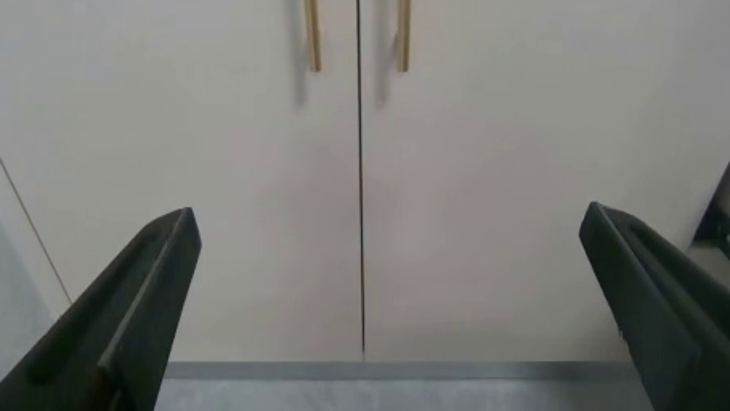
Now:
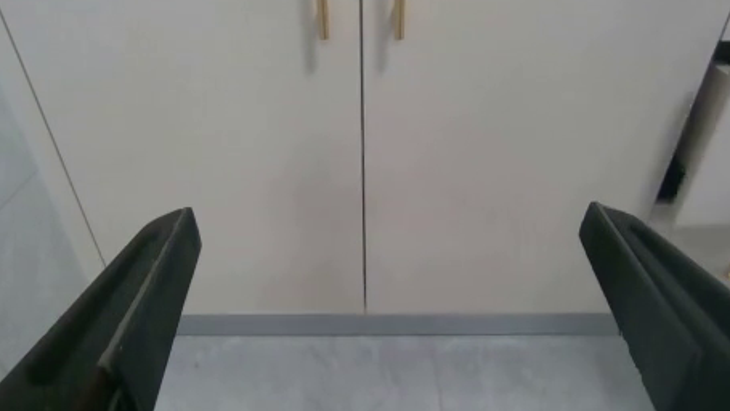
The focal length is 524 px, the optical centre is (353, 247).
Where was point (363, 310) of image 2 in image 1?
[361, 357]
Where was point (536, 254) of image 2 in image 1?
[554, 301]
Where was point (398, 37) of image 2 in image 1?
[402, 69]
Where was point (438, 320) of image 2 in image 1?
[444, 364]
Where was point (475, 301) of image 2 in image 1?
[485, 349]
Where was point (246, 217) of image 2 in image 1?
[230, 262]
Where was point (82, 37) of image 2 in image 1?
[35, 67]
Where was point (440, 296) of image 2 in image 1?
[446, 344]
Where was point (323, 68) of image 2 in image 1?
[315, 102]
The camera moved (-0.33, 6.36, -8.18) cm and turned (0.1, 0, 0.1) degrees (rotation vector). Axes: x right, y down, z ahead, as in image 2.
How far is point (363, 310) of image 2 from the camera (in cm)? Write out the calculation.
In image 1: (361, 357)
Lens distortion: small
Corrected for the turn = (361, 357) rotated by (-0.1, 0, -0.1) degrees = (361, 358)
Parallax in y = 358 - 310 = 48 px
Pixels from centre = 358 - 247 = 111 px
Depth = (focal length * move down - pixels from centre * move ahead) / parallax = (524 * 6.36 - 111 * (-8.18)) / 48 = (3332.64 - (-907.98)) / 48 = 4240.62 / 48 = 88.3 cm
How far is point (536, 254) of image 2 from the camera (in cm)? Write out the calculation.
In image 1: (554, 301)
Lens distortion: small
Corrected for the turn = (554, 301) rotated by (-0.1, 0, -0.1) degrees = (554, 302)
Parallax in y = 302 - 254 = 48 px
Pixels from centre = 302 - 247 = 55 px
Depth = (focal length * move down - pixels from centre * move ahead) / parallax = (524 * 6.36 - 55 * (-8.18)) / 48 = (3332.64 - (-449.9)) / 48 = 3782.54 / 48 = 78.8 cm
